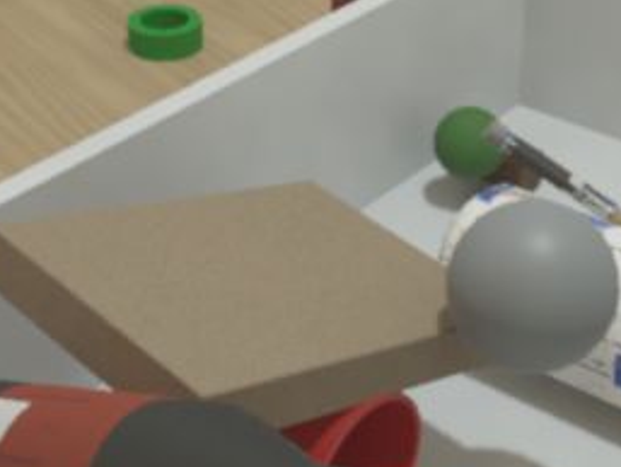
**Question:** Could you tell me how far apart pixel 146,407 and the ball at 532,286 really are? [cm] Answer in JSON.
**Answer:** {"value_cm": 15.6}

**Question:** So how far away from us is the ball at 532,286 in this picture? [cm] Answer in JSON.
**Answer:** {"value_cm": 55.3}

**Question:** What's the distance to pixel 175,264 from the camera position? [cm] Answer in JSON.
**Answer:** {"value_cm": 59.3}

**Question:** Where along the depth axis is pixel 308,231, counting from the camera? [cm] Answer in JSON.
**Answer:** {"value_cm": 64.9}

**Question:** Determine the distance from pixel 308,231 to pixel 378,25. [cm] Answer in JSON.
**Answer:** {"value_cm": 18.1}

